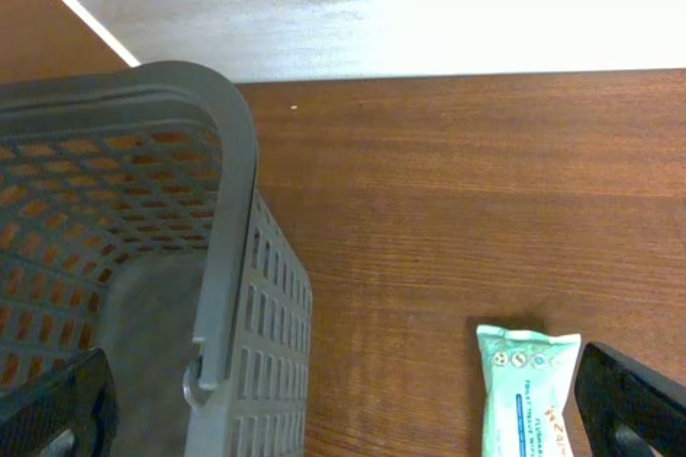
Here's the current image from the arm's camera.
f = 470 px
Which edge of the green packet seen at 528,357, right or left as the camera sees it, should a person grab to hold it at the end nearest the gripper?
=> Left.
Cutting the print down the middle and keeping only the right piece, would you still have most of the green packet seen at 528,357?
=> Yes.
